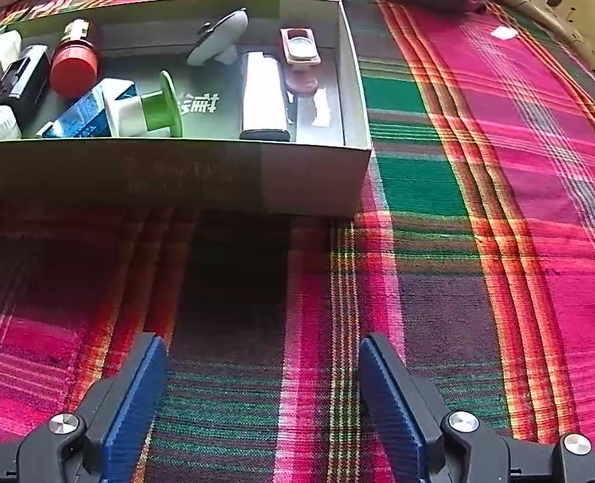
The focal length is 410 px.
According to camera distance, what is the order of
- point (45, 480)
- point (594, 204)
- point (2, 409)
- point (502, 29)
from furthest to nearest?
1. point (502, 29)
2. point (594, 204)
3. point (2, 409)
4. point (45, 480)

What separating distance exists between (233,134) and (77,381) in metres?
0.128

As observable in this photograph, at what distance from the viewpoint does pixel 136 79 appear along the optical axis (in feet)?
0.711

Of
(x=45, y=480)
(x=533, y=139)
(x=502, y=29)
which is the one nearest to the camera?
(x=45, y=480)

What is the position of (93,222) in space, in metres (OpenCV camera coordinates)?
(-0.082, -0.008, 0.152)

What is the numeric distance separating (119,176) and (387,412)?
122 mm

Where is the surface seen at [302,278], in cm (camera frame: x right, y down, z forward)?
(0.2, 1.3, 14.3)

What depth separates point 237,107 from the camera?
0.202m

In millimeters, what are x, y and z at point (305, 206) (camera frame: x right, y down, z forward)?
(3, -13, 156)

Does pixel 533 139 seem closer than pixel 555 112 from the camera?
Yes

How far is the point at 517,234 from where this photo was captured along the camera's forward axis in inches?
6.41

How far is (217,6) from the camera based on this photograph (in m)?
0.222

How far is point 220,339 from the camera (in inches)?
5.02

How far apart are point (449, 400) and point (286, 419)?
52mm

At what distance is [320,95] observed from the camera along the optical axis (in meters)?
0.211

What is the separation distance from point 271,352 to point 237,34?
0.171 metres

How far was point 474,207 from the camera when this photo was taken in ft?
0.560

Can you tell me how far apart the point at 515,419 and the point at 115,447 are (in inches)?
4.69

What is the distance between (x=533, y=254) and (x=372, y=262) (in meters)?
0.075

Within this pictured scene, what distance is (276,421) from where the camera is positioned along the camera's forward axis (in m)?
0.113

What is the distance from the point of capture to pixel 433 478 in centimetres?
6.6

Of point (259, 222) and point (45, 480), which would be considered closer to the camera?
point (45, 480)

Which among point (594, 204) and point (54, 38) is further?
point (54, 38)
